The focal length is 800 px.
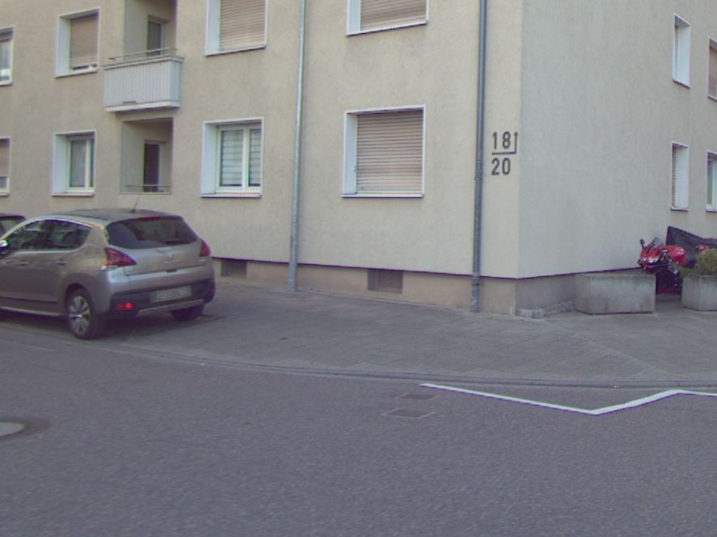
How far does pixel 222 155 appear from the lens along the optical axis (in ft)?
55.6

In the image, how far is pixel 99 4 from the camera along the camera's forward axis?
18929 mm

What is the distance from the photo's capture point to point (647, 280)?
1243cm

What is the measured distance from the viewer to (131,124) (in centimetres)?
1889

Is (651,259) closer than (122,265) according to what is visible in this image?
No

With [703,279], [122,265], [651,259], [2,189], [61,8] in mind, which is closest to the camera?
[122,265]

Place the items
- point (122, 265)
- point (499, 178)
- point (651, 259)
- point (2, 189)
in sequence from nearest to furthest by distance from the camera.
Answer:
1. point (122, 265)
2. point (499, 178)
3. point (651, 259)
4. point (2, 189)

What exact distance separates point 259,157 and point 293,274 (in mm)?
2240

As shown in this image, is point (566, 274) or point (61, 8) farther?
point (61, 8)

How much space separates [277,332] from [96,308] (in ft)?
7.75

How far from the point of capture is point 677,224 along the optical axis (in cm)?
1551

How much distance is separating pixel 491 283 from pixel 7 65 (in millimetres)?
15406

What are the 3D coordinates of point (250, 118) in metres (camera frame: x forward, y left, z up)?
(16.18, 2.11, 2.88)

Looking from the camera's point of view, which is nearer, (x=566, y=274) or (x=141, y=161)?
(x=566, y=274)

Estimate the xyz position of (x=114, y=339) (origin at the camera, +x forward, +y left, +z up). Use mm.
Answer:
(10531, 2953, -820)

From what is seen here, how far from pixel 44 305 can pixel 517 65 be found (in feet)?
24.4

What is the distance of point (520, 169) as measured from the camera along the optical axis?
1189 centimetres

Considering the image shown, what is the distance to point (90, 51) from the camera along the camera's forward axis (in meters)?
19.1

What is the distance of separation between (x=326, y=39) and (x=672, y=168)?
873 cm

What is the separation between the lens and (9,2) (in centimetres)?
2151

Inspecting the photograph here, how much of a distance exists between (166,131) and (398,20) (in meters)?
6.33

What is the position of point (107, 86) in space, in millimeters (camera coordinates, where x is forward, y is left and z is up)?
(18239, 5397, 3866)

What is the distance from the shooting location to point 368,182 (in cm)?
1413
